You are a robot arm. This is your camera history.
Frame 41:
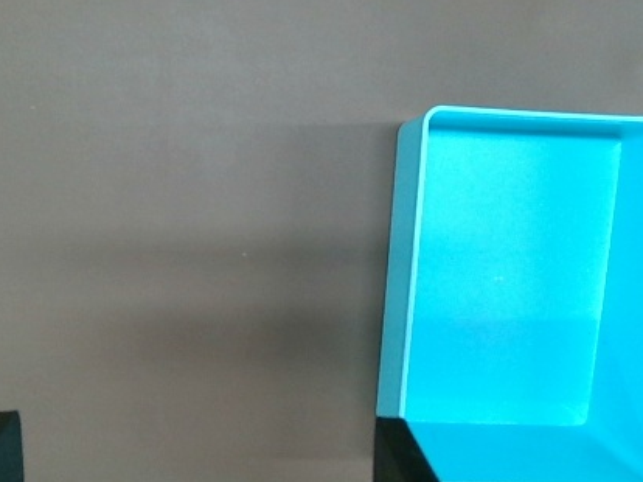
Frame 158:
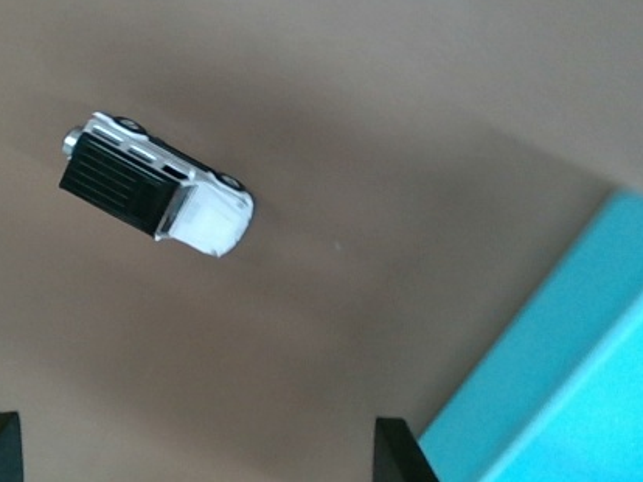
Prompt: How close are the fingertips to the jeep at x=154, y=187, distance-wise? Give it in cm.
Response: 21.9

